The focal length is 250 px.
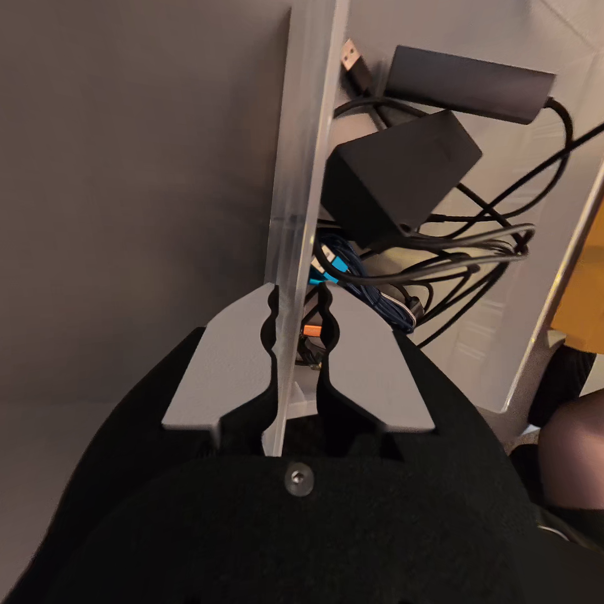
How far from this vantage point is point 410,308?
255 millimetres

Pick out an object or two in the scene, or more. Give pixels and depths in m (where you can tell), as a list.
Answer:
- clear bin (304, 183)
- grey hub (470, 83): 0.179 m
- black adapter (399, 173): 0.116 m

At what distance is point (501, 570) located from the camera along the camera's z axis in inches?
1.55

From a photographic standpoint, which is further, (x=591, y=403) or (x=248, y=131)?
(x=591, y=403)

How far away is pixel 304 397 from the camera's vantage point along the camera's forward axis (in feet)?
0.685

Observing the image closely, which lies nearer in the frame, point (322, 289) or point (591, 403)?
point (322, 289)

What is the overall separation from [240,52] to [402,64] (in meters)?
0.113

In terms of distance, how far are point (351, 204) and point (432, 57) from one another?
6.35 inches

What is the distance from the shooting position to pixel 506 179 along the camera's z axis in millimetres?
218

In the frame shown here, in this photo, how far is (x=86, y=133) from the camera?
5.66 inches

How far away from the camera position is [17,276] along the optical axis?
0.494 ft

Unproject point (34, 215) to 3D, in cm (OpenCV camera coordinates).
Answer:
(-15.3, -5.0, 14.5)

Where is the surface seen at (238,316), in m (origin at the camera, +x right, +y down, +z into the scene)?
(-0.025, 0.006, 0.100)

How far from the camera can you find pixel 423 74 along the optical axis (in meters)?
0.180

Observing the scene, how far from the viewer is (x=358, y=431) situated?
6.7cm

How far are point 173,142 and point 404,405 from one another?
0.191 m

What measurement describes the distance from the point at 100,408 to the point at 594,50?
422 millimetres

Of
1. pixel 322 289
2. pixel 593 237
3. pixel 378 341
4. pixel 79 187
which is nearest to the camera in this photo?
pixel 378 341
